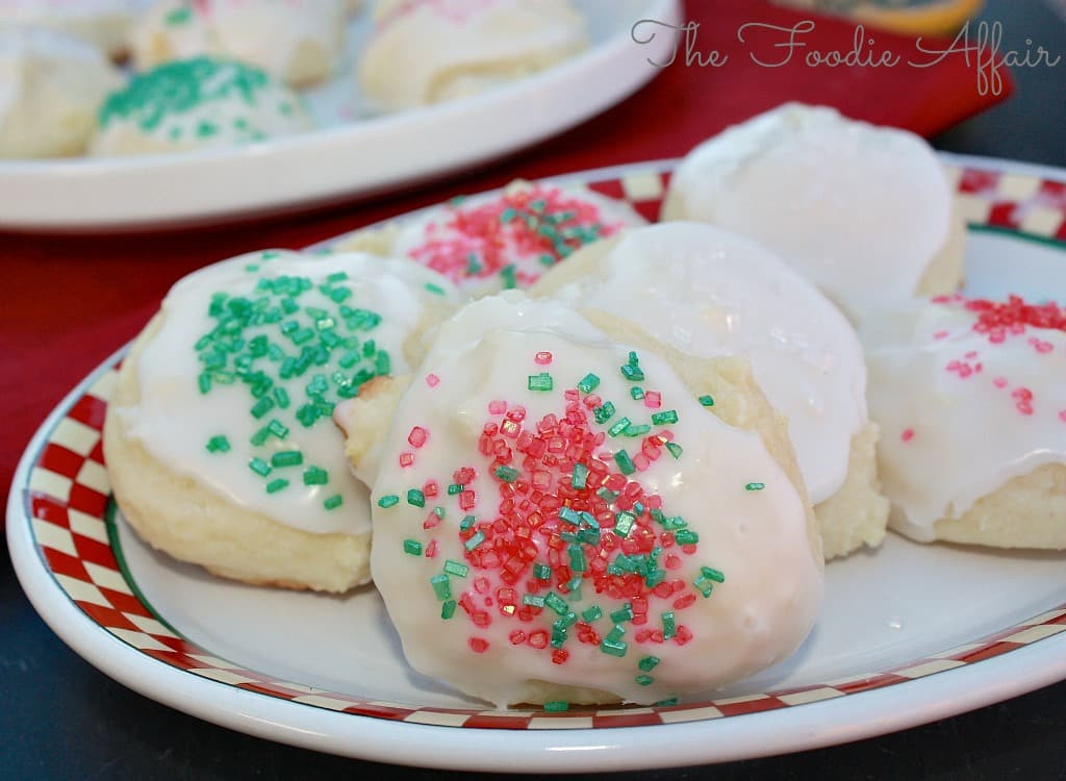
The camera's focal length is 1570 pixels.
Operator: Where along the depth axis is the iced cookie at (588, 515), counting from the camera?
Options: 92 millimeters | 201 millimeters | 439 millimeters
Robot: 201 millimeters
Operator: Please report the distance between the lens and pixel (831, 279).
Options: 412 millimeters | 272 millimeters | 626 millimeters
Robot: 272 millimeters
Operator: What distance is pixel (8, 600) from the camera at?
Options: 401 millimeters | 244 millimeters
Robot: 244 millimeters
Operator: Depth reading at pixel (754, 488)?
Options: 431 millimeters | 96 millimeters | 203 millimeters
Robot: 203 millimeters
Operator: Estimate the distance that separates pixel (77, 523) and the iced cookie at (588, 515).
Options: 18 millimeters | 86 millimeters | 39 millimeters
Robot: 86 millimeters
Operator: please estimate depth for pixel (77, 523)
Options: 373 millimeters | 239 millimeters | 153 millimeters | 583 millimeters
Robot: 239 millimeters
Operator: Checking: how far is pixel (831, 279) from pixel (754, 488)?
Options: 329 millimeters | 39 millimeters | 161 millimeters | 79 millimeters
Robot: 79 millimeters
